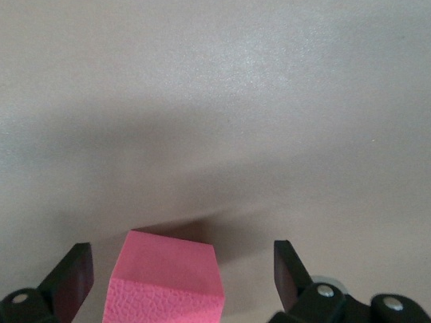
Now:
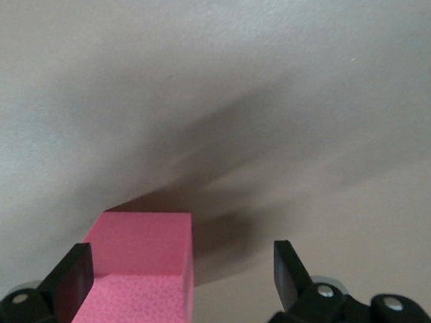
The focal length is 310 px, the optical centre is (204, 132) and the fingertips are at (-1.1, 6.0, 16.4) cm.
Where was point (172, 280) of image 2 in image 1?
[206, 298]
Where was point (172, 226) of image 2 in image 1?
[197, 252]
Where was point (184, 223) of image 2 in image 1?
[208, 252]
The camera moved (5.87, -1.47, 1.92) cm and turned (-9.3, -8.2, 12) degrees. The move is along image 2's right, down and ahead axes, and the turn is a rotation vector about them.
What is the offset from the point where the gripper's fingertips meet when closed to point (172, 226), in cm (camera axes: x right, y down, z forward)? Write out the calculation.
Same point in image 1: (197, 252)
Lens distortion: small
Corrected for the turn = (197, 252) rotated by (9.3, 8.2, -12) degrees = (260, 193)
Parallax in x = 260 - 172 = 88 px
Pixels from centre = 260 - 204 = 56 px
Depth = (focal length * move right - pixels from centre * move ahead) / parallax = (310 * 5.87 - 56 * 1.92) / 88 = (1819.7 - 107.52) / 88 = 1712.18 / 88 = 19.5 cm
Right of the camera = (x - centre x) * depth / focal length = (172 - 204) * 19.5 / 310 = -2.0 cm
Down from the camera = (y - centre y) * depth / focal length = (226 - 132) * 19.5 / 310 = 5.9 cm
Offset = (right, down, depth) - fingertips = (-2.0, 5.9, 19.5) - (-1.1, 6.0, 16.4) = (-0.9, -0.1, 3.1) cm
Between the fingers? no
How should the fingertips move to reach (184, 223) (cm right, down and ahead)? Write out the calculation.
Same point in image 1: (208, 252)
Lens distortion: small
Corrected for the turn = (208, 252) rotated by (9.3, 8.2, -12) degrees = (270, 191)
Parallax in x = 270 - 184 = 86 px
Pixels from centre = 270 - 204 = 66 px
Depth = (focal length * move right - pixels from centre * move ahead) / parallax = (310 * 5.87 - 66 * 1.92) / 86 = (1819.7 - 126.72) / 86 = 1692.98 / 86 = 19.7 cm
Right of the camera = (x - centre x) * depth / focal length = (184 - 204) * 19.7 / 310 = -1.3 cm
Down from the camera = (y - centre y) * depth / focal length = (223 - 132) * 19.7 / 310 = 5.8 cm
Offset = (right, down, depth) - fingertips = (-1.3, 5.8, 19.7) - (-1.1, 6.0, 16.4) = (-0.2, -0.2, 3.3) cm
Between the fingers? no
